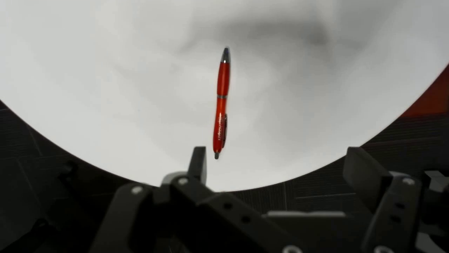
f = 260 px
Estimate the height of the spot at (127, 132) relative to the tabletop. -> 0.0 centimetres
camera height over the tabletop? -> 29.8 centimetres
